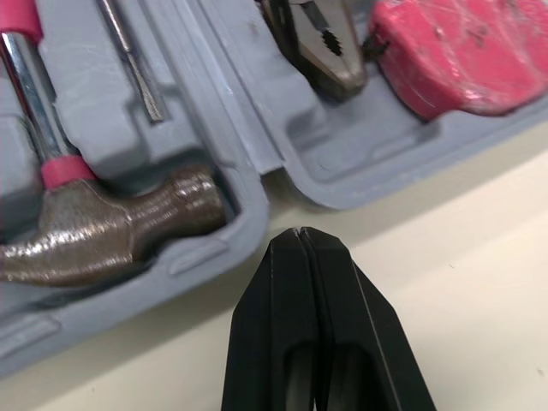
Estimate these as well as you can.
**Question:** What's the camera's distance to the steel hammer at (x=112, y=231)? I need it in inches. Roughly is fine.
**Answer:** It's about 3 in away.

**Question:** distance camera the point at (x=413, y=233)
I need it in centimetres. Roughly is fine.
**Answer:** The camera is 11 cm from the point at (x=413, y=233).

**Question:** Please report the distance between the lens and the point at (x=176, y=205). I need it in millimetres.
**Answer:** It's roughly 91 mm from the lens.

